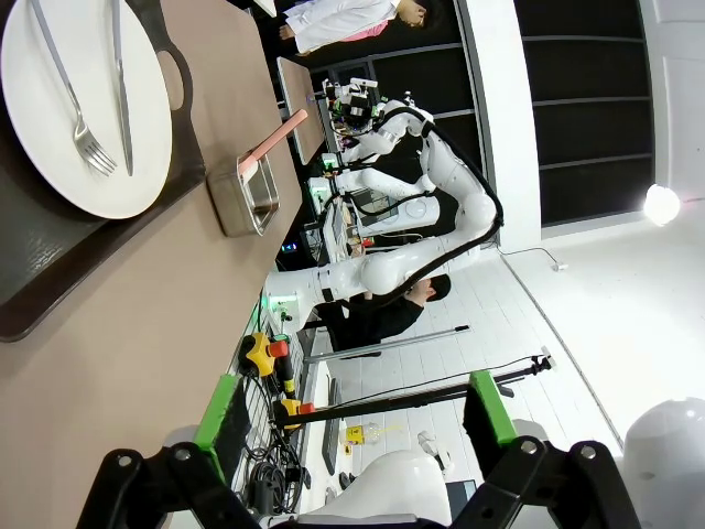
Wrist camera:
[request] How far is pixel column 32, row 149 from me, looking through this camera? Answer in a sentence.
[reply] Pixel column 32, row 149 is at a depth of 207 mm.
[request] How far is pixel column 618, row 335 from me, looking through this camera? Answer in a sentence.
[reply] Pixel column 618, row 335 is at a depth of 3136 mm.
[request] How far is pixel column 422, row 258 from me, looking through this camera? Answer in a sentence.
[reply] Pixel column 422, row 258 is at a depth of 1081 mm.
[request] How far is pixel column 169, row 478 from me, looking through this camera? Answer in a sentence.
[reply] Pixel column 169, row 478 is at a depth of 88 mm.
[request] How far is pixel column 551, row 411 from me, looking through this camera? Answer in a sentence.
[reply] Pixel column 551, row 411 is at a depth of 2760 mm.
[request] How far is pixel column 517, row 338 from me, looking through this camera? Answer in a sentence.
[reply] Pixel column 517, row 338 is at a depth of 3632 mm.
